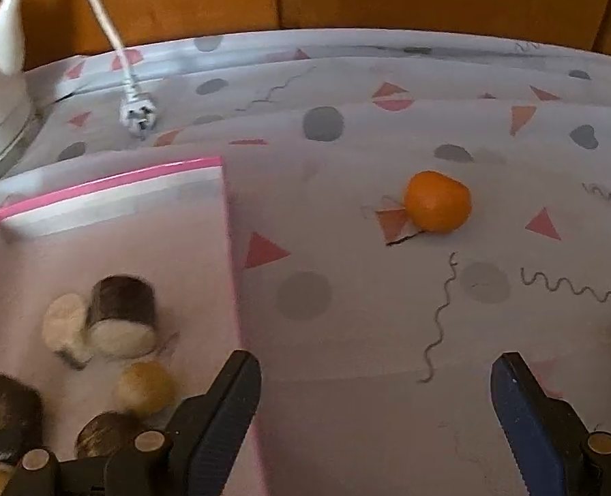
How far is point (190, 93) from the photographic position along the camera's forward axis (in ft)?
1.19

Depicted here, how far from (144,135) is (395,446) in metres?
0.30

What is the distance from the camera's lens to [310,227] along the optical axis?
0.25 meters

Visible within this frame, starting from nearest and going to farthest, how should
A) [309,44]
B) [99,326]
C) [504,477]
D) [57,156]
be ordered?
1. [504,477]
2. [99,326]
3. [57,156]
4. [309,44]

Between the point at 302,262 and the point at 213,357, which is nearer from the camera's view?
the point at 213,357

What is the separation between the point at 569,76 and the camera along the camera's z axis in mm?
360

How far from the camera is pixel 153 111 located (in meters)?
0.32

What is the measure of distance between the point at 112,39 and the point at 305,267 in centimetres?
23.7

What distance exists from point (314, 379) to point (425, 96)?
262 mm

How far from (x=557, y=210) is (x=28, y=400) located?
1.114ft

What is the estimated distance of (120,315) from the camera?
176 millimetres

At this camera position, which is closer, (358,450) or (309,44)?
(358,450)

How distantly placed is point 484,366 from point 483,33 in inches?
14.88

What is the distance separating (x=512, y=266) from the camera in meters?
0.23

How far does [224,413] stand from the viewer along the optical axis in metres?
0.09

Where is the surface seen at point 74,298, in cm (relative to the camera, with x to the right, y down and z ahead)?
(-11.9, 2.5, 19.0)

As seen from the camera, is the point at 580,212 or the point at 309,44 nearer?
the point at 580,212

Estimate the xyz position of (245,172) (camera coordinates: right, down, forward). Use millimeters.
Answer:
(-41, -50, 278)

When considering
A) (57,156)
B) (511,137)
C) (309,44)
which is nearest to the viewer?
(511,137)

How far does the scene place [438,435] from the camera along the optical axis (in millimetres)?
167

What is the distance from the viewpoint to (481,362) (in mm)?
189

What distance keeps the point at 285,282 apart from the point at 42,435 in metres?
0.16

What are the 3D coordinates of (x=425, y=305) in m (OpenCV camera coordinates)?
(0.063, 0.031, 0.214)
